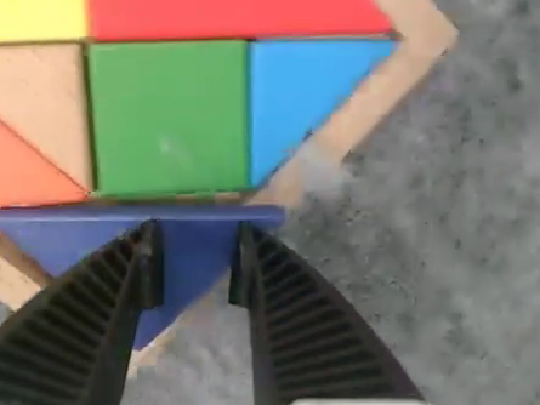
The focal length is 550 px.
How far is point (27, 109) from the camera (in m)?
0.123
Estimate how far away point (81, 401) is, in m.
0.079
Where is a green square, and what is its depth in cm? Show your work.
Pixel: (169, 101)
Edge pixels: (92, 120), (248, 116)
Size in the image = √((248 − 92)² + (120 − 116)²) = 156 px
Real size ≈ 3.5 cm
Depth = focal length × real size / size in the image = 550 × 3.5 / 156 = 12.3 cm
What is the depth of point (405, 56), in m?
0.127
